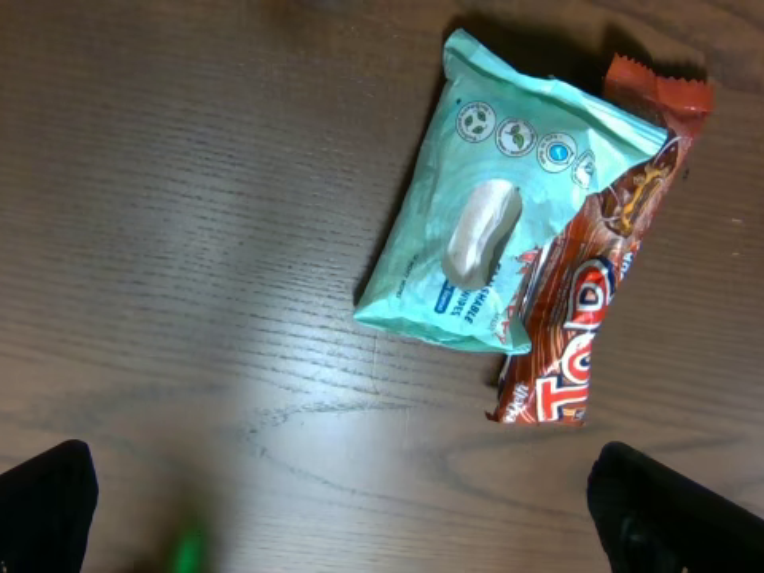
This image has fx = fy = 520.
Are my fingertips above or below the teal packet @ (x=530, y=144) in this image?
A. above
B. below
B
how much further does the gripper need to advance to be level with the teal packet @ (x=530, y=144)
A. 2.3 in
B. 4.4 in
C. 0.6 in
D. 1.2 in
B
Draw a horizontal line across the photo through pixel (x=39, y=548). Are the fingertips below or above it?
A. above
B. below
A
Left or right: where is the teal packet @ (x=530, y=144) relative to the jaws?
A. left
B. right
B
